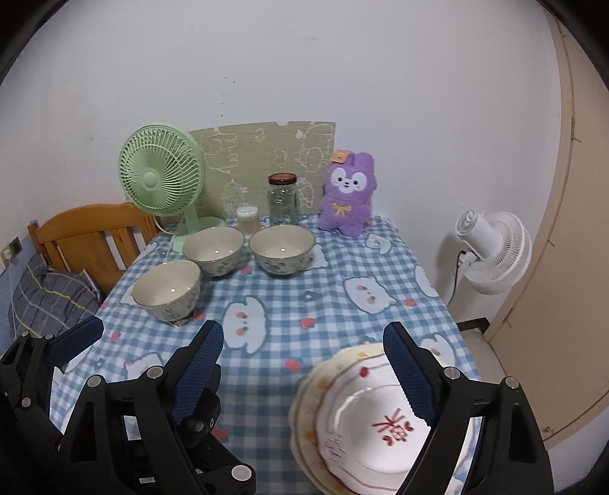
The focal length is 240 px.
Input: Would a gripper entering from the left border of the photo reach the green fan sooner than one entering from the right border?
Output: yes
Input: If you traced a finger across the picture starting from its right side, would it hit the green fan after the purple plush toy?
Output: yes
